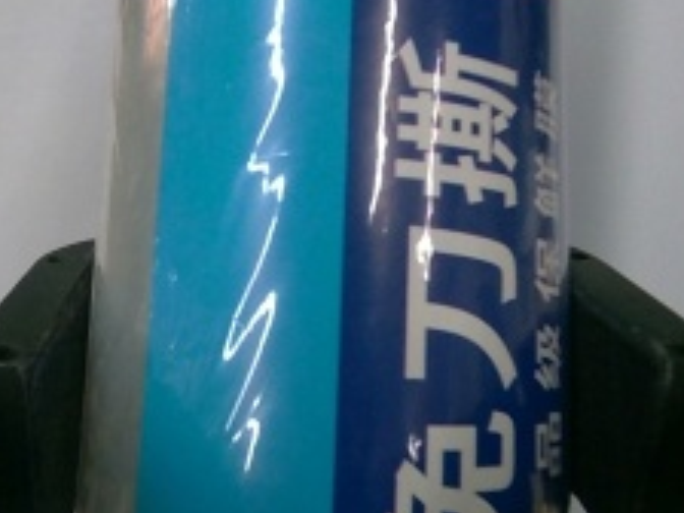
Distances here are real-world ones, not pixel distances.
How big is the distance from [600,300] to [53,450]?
0.219 feet

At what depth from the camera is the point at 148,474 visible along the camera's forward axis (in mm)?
63

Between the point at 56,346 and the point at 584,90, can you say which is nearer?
the point at 56,346

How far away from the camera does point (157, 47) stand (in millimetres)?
70

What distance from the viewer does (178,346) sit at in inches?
2.50

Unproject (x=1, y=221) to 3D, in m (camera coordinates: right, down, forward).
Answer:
(-0.132, -0.014, 0.241)

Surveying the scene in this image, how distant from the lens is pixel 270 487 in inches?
2.36

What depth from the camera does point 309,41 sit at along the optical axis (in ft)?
0.216

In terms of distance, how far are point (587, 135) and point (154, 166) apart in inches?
6.88

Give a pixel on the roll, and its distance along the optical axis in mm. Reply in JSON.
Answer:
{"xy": [343, 258], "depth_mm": 63}

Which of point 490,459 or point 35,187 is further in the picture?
point 35,187

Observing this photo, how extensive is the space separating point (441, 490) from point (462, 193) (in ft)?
0.092

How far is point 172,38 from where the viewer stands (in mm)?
69

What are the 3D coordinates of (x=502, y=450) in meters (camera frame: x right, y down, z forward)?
(0.015, 0.019, 0.067)

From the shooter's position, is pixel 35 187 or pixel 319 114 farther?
pixel 35 187

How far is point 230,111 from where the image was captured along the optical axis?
6.6 centimetres

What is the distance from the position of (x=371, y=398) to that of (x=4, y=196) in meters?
0.230

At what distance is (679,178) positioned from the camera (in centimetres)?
20.4
